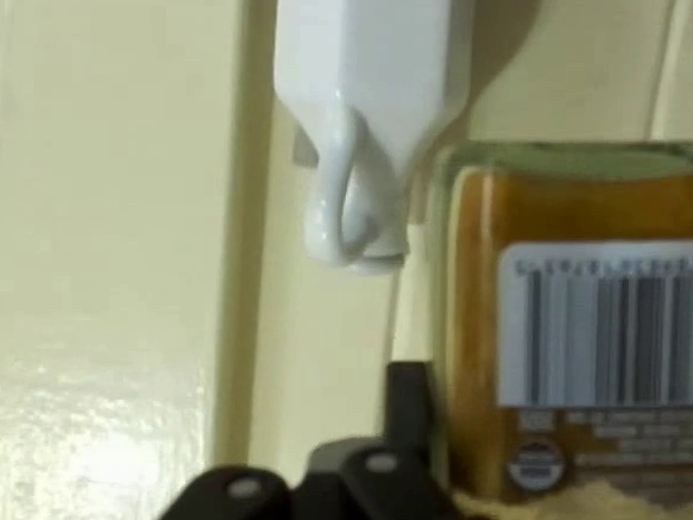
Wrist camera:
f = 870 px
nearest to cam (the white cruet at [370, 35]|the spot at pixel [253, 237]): the white cruet at [370, 35]
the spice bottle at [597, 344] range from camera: 12.5 cm
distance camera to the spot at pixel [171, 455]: 32.8 cm
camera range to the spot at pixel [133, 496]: 33.3 cm
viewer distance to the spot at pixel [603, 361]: 12.6 cm
